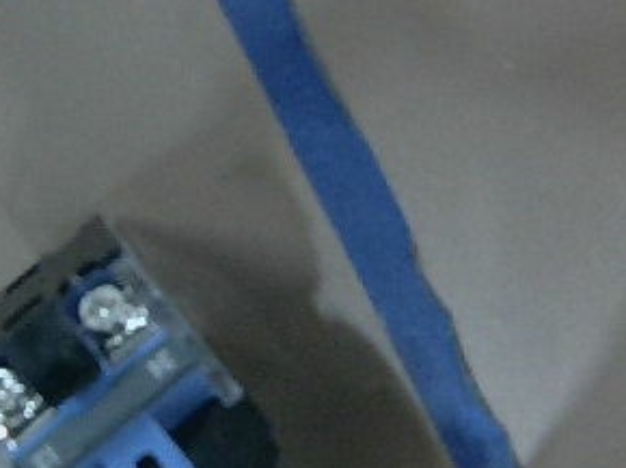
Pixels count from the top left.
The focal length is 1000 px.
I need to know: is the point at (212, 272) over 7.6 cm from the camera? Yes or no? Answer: Yes.
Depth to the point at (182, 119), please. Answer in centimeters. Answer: 13.8 cm.
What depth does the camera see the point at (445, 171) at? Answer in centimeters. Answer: 13.5 cm.
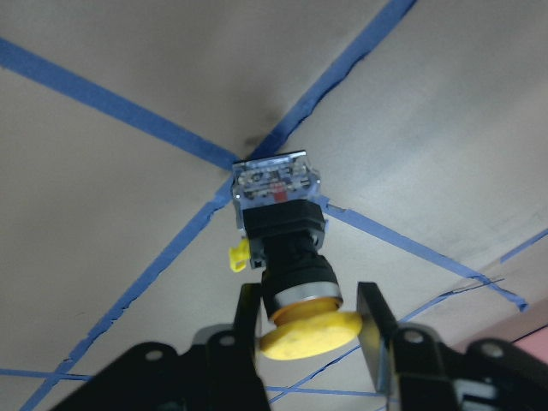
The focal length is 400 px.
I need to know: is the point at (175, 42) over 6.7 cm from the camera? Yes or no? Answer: Yes.
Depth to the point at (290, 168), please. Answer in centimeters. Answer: 16.6 cm.
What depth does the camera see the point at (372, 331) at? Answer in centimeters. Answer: 12.2 cm.
